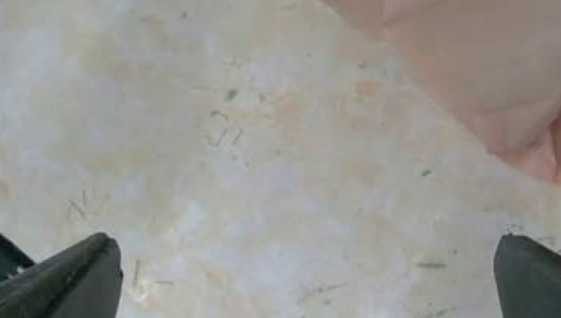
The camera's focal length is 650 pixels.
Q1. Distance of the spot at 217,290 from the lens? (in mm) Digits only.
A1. 394

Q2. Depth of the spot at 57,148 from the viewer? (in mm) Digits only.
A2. 450

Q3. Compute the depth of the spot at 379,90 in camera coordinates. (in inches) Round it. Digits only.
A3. 15

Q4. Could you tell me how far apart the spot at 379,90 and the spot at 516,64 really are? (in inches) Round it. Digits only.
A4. 5

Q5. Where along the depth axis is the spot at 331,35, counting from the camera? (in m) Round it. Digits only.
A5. 0.38

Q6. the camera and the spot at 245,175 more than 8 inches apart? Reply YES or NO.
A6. YES

